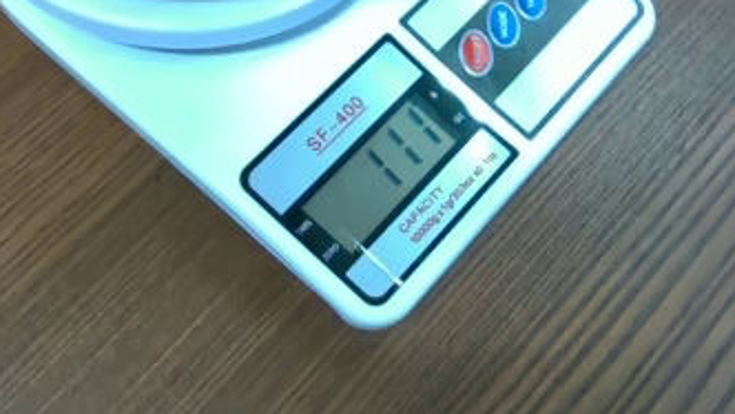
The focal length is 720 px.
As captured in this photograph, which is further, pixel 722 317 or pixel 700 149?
pixel 700 149

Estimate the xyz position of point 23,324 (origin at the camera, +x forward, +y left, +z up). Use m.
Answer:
(0.208, 0.102, -0.035)

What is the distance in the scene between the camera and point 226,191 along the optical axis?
206mm

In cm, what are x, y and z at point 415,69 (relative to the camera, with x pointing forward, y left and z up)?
(22.6, -1.5, 4.2)

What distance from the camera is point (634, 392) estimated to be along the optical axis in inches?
8.52

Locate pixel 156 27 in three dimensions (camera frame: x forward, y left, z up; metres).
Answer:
(0.208, 0.060, 0.051)

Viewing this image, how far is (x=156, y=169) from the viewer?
0.229 metres

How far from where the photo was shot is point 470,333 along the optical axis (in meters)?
0.219

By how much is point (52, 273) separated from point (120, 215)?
27 millimetres

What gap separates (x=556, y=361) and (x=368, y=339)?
0.058 metres

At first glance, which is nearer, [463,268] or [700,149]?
[463,268]

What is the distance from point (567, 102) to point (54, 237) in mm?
165

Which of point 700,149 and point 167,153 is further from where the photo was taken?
point 700,149

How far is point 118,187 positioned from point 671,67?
7.62 inches

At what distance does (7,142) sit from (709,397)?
23.4 cm

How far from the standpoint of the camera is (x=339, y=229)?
0.207 meters

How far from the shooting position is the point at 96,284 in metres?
0.214

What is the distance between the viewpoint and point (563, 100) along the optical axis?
0.761ft

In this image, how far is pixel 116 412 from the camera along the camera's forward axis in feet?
0.660

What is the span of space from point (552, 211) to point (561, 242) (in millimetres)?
11

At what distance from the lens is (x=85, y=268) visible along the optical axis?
216 mm
